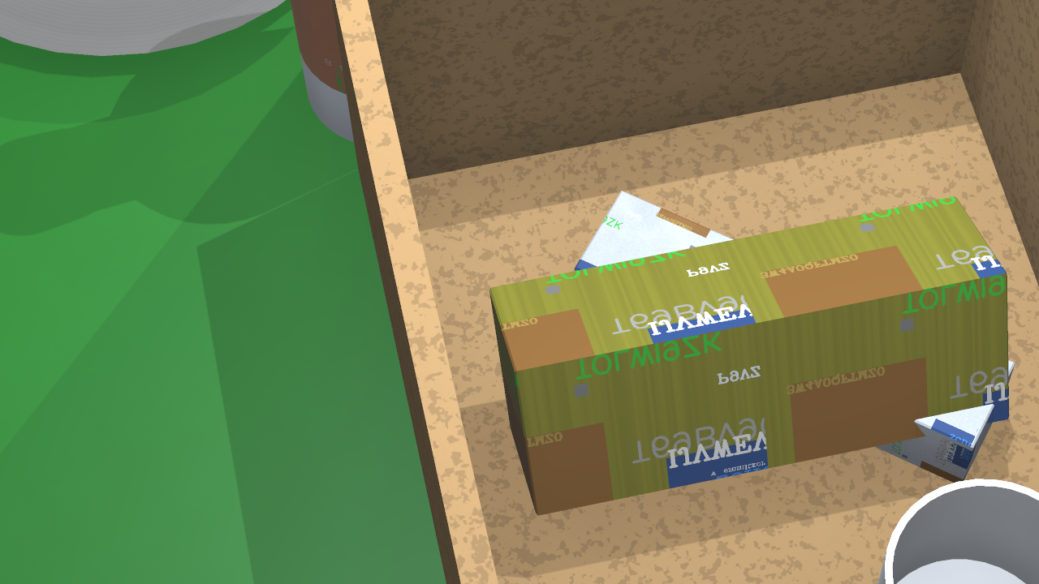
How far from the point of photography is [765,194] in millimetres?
1114

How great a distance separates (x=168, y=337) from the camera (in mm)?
1088

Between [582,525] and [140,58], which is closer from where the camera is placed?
[582,525]

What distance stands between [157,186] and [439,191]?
132 millimetres

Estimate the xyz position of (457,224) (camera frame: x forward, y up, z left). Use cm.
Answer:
(111.0, 3.1, 2.8)

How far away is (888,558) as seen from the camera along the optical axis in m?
0.940

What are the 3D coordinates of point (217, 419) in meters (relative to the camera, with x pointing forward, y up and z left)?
(1.067, -0.056, 0.133)

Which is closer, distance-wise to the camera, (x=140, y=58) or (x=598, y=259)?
(x=598, y=259)

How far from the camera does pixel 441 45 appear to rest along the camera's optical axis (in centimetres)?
103.7

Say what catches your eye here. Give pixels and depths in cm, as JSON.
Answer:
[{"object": "box", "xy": [750, 353], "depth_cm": 98.0}]

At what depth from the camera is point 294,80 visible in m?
1.155

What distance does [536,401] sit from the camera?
3.196 ft

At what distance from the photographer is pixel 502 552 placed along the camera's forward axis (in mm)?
1029

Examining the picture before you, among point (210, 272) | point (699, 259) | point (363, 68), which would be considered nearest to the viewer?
point (363, 68)

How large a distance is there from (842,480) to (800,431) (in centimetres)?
4.9

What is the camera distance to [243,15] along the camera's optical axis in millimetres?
1156

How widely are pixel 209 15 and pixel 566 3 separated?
21.2cm

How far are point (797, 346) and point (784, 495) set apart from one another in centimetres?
8.7
